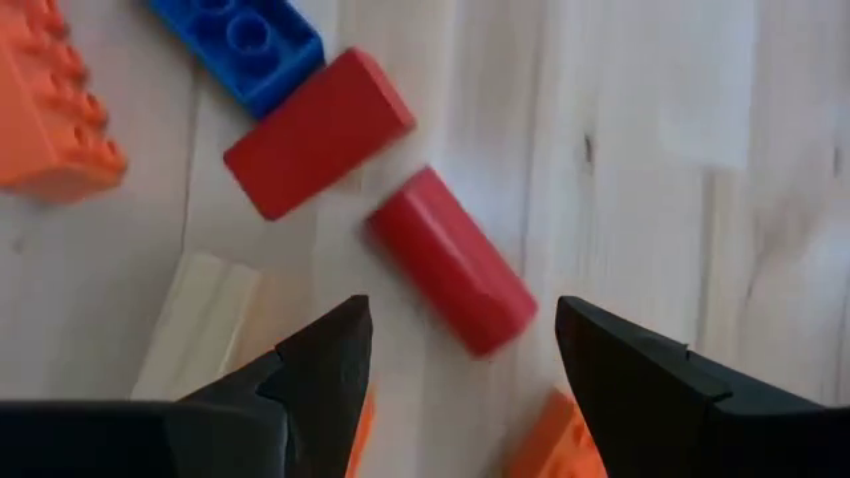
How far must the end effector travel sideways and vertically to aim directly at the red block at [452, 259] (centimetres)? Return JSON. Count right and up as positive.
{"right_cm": -0.5, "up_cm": 0.4}
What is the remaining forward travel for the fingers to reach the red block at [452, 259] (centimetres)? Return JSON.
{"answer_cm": 2.9}
